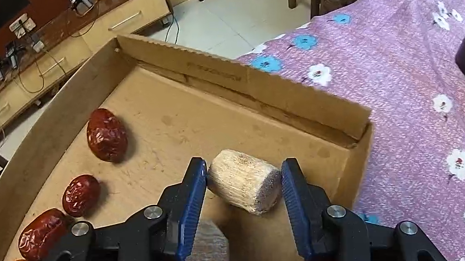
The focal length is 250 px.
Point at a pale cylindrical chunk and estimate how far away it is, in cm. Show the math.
Position in the image: (241, 178)
Opposite edges: (234, 205), (255, 157)
Size in the image = √((255 - 234)² + (205 - 157)²) = 52 px
Physical size ≈ 2.5 cm
Distance from the camera = focal length · physical size / size in the image = 250 · 2.5 / 52 = 12.0 cm
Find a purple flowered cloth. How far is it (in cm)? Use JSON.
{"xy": [456, 131], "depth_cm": 13.9}
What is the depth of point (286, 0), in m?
1.607
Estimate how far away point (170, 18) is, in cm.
163.2
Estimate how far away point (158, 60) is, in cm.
17.8
